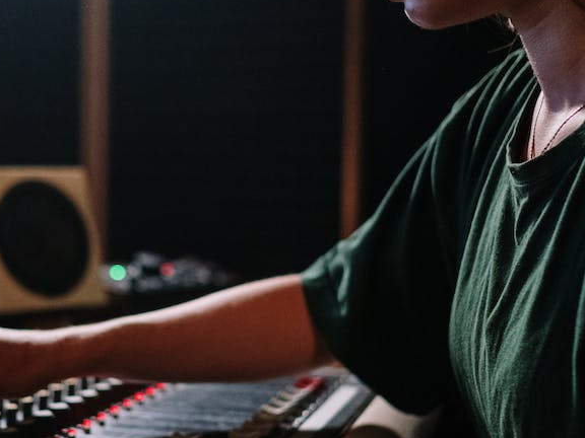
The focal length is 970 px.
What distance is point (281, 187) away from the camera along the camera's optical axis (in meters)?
2.42

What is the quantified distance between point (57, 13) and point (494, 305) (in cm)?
182

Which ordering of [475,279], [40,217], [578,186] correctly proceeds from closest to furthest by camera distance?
[578,186] < [475,279] < [40,217]

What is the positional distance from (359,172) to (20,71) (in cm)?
88

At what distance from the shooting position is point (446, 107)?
7.70ft

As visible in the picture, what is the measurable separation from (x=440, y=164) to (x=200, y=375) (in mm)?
365

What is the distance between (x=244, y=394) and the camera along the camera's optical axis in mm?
1105

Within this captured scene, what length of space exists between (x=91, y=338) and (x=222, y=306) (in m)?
0.18

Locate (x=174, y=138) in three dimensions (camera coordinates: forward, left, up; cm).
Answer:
(249, 30, 21)

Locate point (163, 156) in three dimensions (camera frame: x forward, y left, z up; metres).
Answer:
(2.49, 0.33, 0.16)

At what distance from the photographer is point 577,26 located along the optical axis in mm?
892

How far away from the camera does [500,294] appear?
90cm

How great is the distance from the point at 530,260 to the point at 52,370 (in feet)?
1.60

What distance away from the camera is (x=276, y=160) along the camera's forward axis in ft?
7.97

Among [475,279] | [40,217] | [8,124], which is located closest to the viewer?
[475,279]

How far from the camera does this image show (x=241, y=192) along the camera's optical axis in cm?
245

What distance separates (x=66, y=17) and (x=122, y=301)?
994mm

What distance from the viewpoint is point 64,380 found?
3.37 feet

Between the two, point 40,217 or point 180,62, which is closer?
point 40,217

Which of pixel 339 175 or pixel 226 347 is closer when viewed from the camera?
pixel 226 347

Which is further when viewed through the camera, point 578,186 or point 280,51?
point 280,51

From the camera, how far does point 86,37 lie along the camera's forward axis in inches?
96.5

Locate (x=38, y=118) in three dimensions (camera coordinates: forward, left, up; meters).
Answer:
(2.41, 0.64, 0.26)
